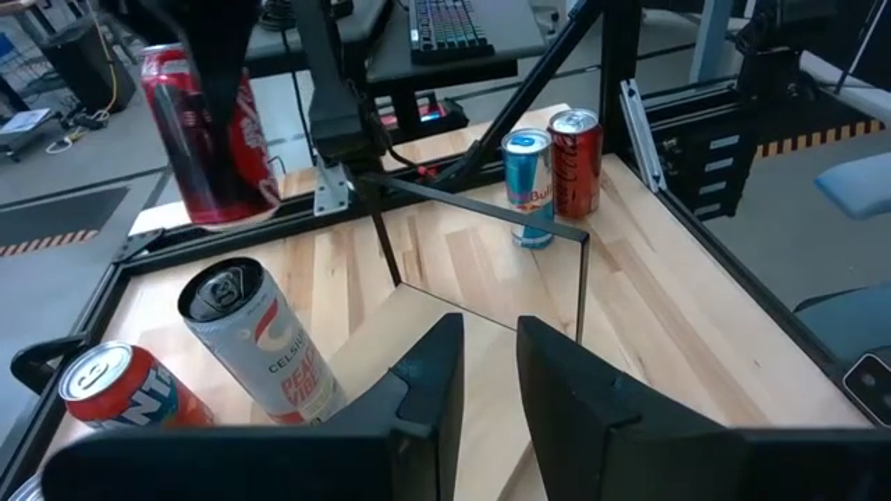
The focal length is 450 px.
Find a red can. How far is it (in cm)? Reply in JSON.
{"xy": [217, 155], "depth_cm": 30.2}
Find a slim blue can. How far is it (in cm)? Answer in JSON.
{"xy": [524, 144], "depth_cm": 47.0}
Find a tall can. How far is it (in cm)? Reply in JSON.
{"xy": [240, 317], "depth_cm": 26.7}
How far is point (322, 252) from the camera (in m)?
0.608
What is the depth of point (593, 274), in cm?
49.9
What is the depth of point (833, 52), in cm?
224.4
